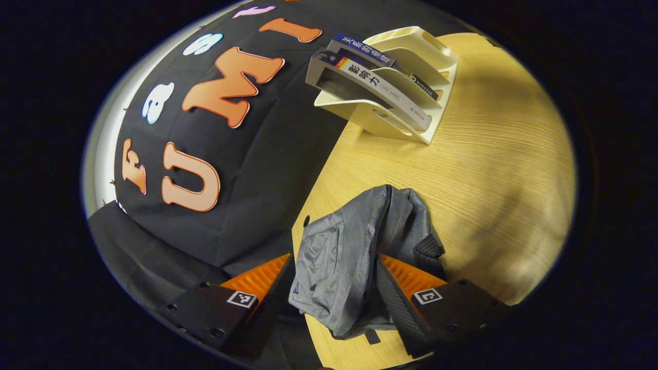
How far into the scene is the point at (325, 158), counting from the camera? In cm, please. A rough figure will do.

73 cm.

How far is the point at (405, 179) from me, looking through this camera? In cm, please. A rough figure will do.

27 cm.

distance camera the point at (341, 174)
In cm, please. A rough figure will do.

53 cm.

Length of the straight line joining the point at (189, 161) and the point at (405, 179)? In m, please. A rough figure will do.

0.76 m.

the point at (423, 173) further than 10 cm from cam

Yes.

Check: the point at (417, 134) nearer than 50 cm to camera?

Yes.

